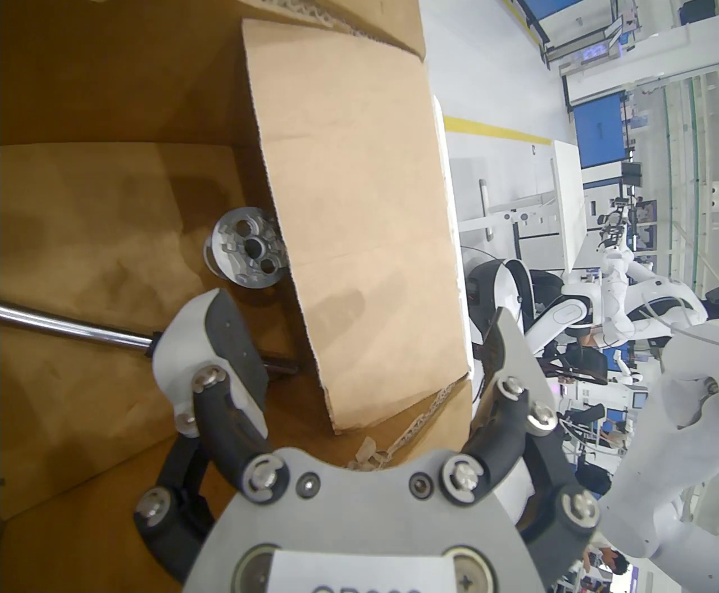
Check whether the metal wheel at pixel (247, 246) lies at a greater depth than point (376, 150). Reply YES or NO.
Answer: YES.
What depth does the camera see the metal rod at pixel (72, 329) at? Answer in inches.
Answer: 5.9 in.
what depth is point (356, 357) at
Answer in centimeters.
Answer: 16.6 cm.
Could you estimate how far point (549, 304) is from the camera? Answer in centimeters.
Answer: 194.2 cm.
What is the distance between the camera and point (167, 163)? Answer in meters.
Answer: 0.197 m.
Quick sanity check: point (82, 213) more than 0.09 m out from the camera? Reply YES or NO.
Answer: YES.
